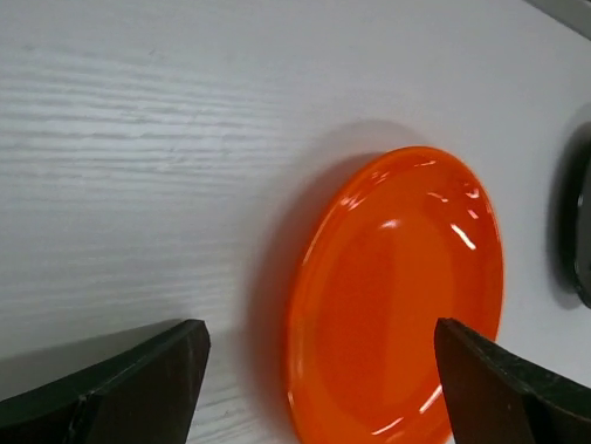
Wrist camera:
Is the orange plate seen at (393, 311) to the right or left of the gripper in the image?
right
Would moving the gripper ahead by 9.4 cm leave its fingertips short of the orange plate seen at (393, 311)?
nope
